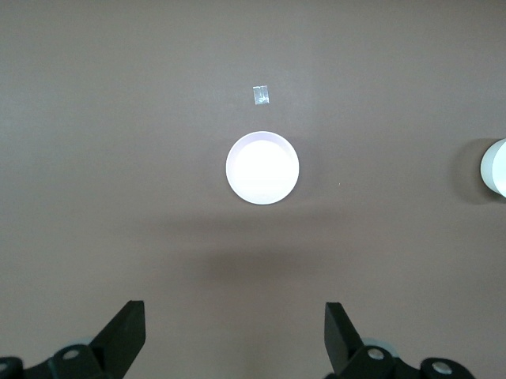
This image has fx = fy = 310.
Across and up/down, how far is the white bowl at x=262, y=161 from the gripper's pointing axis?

Right 22 mm, up 84 mm

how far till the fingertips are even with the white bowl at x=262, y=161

378 mm

